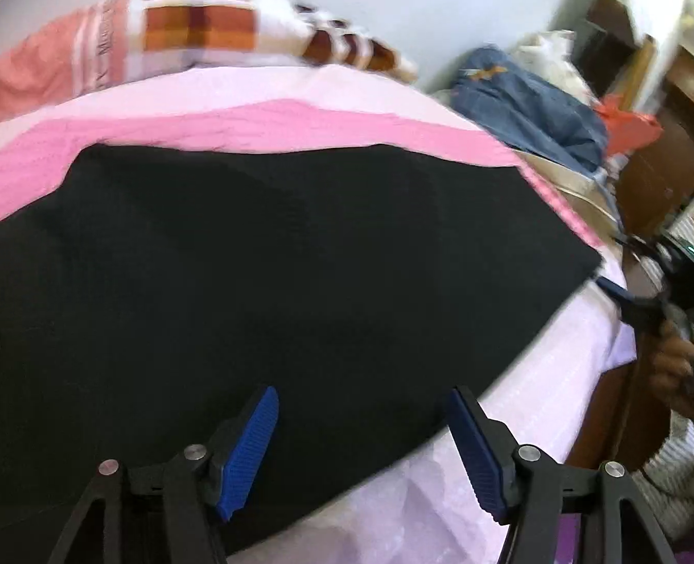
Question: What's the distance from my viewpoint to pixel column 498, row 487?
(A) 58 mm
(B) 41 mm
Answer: A

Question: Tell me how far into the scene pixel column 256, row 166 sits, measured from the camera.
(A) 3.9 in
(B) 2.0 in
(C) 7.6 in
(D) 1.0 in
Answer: C

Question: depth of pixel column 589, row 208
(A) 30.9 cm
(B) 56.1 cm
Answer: B

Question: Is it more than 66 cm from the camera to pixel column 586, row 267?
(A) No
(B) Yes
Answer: A

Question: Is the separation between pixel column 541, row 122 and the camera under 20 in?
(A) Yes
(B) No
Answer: B

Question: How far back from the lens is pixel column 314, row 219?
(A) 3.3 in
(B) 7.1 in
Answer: B

